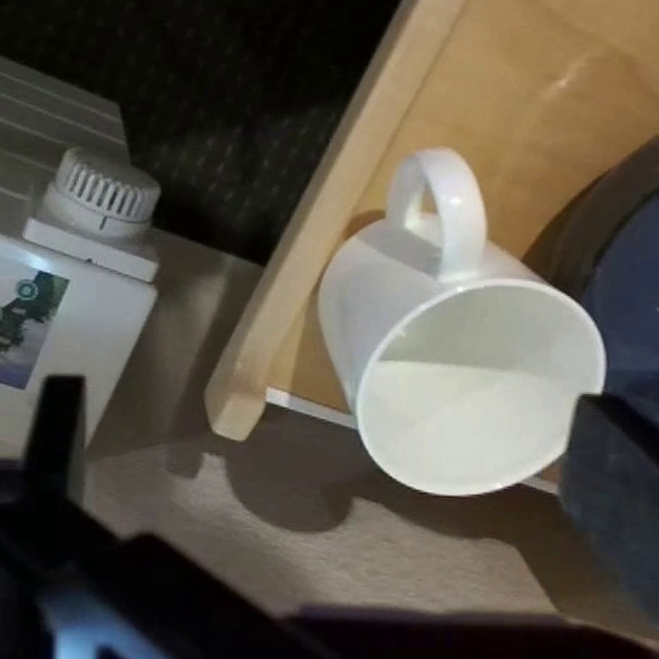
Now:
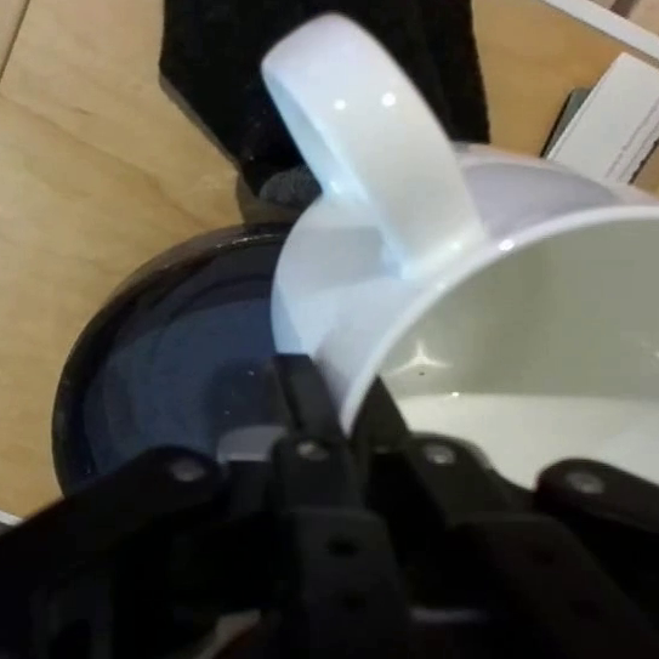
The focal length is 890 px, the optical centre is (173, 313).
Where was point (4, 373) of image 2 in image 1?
hidden
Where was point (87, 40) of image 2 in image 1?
out of view
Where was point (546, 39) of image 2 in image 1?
out of view
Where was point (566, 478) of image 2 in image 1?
on the gripper
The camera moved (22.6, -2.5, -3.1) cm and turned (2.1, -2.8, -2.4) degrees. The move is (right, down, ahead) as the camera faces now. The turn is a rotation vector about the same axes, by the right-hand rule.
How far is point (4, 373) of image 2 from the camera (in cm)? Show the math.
Same point in image 1: hidden, so can't triangulate
Depth by eye ≈ 44.1 cm
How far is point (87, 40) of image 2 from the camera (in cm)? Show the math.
Same point in image 1: out of view, so can't triangulate
Depth by eye ≈ 38.0 cm
